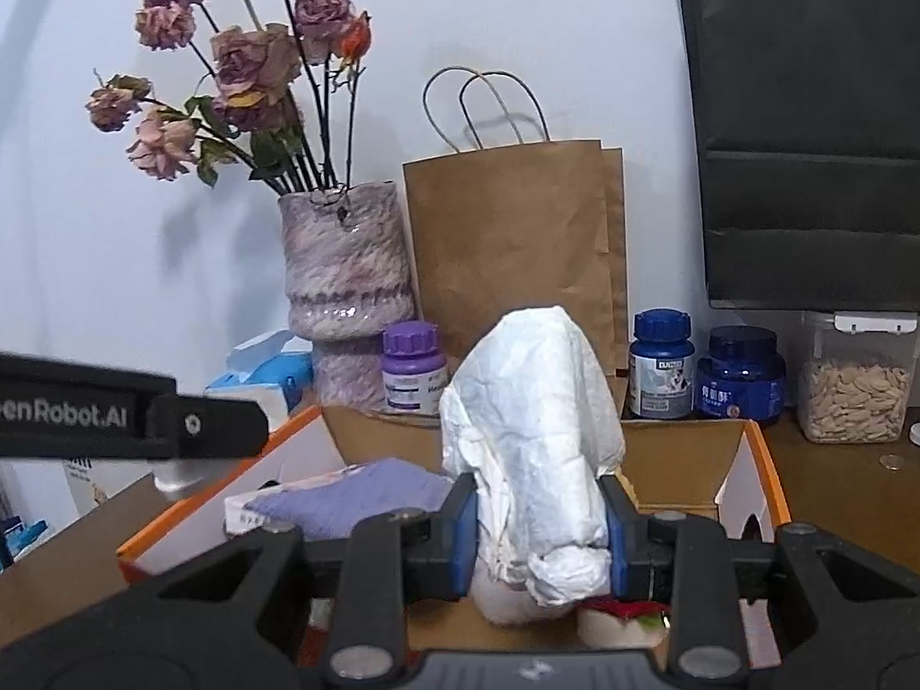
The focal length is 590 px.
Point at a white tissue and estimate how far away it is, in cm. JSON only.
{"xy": [529, 419], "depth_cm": 13.0}
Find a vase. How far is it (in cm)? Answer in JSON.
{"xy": [347, 271], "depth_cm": 53.7}
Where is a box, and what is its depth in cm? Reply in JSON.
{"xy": [711, 469], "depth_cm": 39.2}
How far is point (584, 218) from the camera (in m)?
0.52
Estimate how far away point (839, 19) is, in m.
0.38
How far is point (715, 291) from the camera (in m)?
0.46
